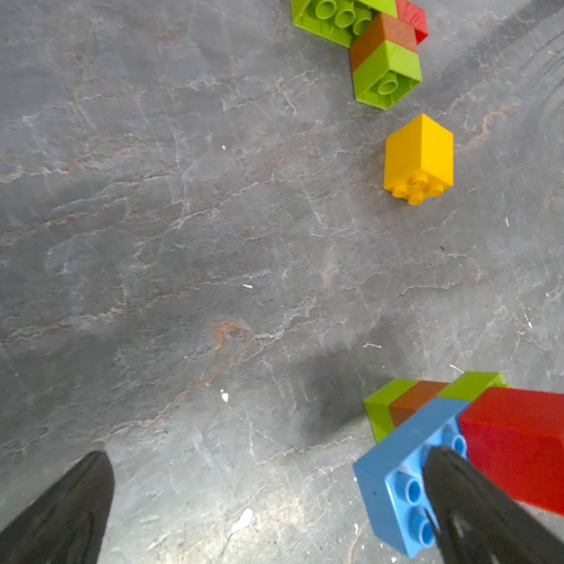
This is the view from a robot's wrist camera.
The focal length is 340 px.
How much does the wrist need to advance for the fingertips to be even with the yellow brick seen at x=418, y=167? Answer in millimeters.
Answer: 161 mm
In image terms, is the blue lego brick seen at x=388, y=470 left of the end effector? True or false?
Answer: False
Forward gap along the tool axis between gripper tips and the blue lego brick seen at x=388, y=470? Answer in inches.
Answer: 1.1 in
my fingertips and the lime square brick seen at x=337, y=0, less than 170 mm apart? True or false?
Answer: False
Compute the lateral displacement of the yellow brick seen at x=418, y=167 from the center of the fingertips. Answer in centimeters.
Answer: Right 9.8 cm
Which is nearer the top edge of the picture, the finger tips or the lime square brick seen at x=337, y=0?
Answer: The lime square brick seen at x=337, y=0
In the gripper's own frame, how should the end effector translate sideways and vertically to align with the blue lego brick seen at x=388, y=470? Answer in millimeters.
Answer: Right 49 mm / down 38 mm
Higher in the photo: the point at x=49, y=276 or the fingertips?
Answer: The point at x=49, y=276
